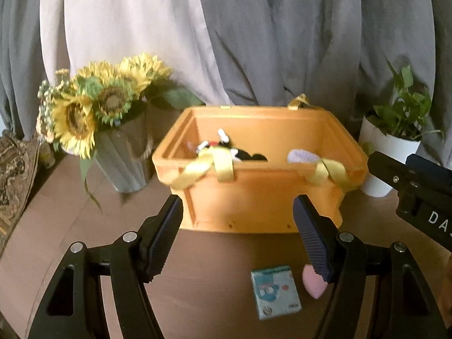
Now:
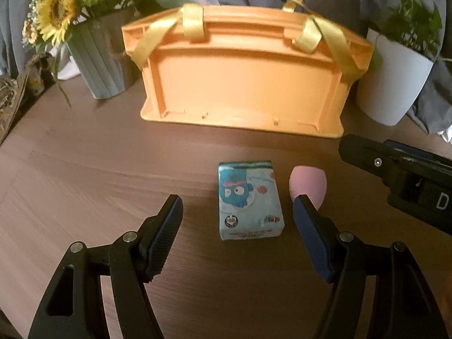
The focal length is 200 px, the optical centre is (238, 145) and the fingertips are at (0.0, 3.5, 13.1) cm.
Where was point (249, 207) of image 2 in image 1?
[277, 300]
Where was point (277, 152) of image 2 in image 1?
[291, 250]
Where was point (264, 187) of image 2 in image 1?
[286, 285]
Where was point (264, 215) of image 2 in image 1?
[287, 304]
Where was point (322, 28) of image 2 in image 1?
[329, 168]
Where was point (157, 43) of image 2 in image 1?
[192, 181]
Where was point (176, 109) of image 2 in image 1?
[205, 219]
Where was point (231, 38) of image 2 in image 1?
[254, 175]
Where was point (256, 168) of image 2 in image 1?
[279, 271]
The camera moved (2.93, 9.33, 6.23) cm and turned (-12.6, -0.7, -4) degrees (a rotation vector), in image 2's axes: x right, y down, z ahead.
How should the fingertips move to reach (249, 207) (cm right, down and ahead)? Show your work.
In image 1: (277, 300)
Lens distortion: too large to triangulate
Estimated depth ~ 15.4 cm
Right of the camera = (x - centre x) * depth / focal length = (249 - 238) * 15.4 / 200 = 0.8 cm
Down from the camera = (y - centre y) * depth / focal length = (207 - 145) * 15.4 / 200 = 4.8 cm
From the fingertips = (right, down, depth) - fingertips = (0.8, 4.8, 15.4) - (0.0, 3.5, 13.1) = (0.8, 1.3, 2.3) cm
Is that point where the fingertips would close? no
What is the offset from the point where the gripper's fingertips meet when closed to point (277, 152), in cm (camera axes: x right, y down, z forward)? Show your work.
In image 1: (291, 250)
Lens distortion: too large to triangulate
Estimated depth ~ 23.6 cm
Right of the camera = (x - centre x) * depth / focal length = (277 - 238) * 23.6 / 200 = 4.6 cm
Down from the camera = (y - centre y) * depth / focal length = (152 - 145) * 23.6 / 200 = 0.8 cm
From the fingertips = (right, down, depth) - fingertips = (4.6, 0.8, 23.6) - (0.0, 3.5, 13.1) = (4.6, -2.7, 10.5) cm
Is that point where the fingertips would close? no
